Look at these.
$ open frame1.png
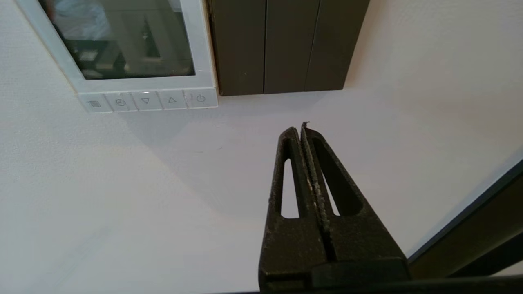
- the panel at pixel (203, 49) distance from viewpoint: 14.9 centimetres
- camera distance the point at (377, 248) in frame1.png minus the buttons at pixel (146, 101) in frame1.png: -10.2 centimetres
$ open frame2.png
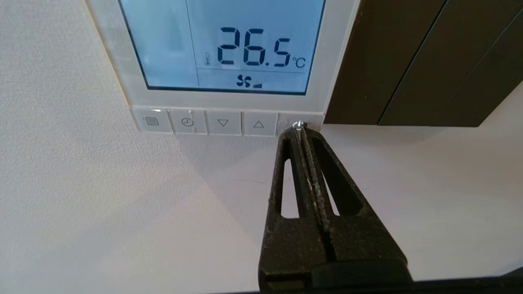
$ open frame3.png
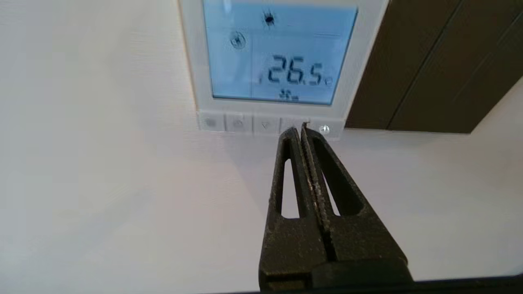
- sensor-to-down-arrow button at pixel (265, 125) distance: 15.8 centimetres
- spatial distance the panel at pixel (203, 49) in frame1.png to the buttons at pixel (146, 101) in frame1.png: 5.6 centimetres
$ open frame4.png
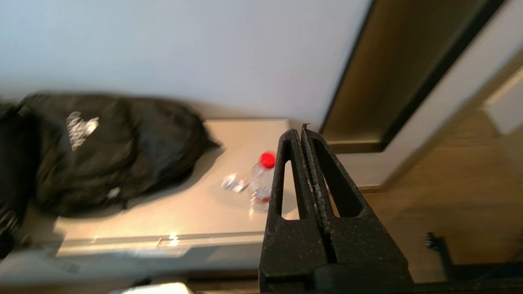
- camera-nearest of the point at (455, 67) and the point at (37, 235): the point at (37, 235)
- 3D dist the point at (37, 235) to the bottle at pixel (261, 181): 55.3 centimetres
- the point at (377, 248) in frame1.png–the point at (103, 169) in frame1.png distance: 25.8 centimetres
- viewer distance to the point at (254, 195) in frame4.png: 73.0 centimetres
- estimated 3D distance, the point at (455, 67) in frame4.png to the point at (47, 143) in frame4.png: 115.6 centimetres
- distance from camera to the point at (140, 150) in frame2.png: 16.8 centimetres
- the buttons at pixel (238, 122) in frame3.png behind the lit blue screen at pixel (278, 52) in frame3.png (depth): 3.1 centimetres
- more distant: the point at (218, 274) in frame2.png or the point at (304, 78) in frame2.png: the point at (218, 274) in frame2.png
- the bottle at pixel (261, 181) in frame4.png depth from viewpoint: 58.2 centimetres
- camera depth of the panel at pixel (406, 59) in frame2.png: 10.4 centimetres
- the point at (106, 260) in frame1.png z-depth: 39.3 centimetres
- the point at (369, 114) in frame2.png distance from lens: 12.6 centimetres
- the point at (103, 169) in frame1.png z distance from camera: 25.2 centimetres
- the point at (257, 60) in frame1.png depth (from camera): 16.6 centimetres
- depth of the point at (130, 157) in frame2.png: 17.4 centimetres
